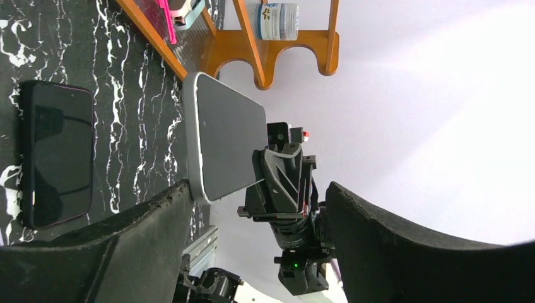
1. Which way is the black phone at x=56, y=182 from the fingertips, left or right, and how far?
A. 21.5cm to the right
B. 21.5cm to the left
B
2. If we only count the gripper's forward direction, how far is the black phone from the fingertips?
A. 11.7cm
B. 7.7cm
B
